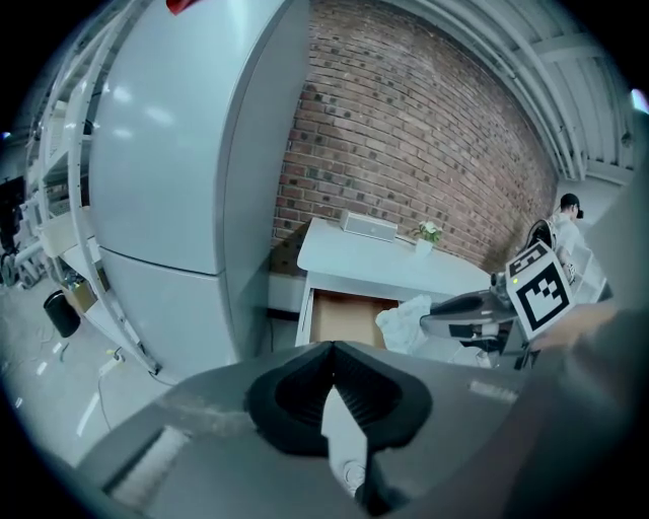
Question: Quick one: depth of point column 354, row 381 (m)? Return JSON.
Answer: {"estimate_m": 0.079}

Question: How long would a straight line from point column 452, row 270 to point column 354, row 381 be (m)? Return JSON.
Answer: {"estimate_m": 0.732}

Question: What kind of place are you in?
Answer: You are in an indoor workspace with a brick wall and a concrete-looking floor.

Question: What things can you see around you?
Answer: Fridge, cabinet, open drawer, white cloth, flowers, marker cube, shelves, bin, person

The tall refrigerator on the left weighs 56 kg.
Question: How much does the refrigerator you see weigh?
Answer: The refrigerator weighs 56 kg.

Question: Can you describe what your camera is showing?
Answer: A gripper holding a white cloth is at an open drawer in a white cabinet, beside a tall fridge and in front of a brick wall, with a person in a dark cap in the background.

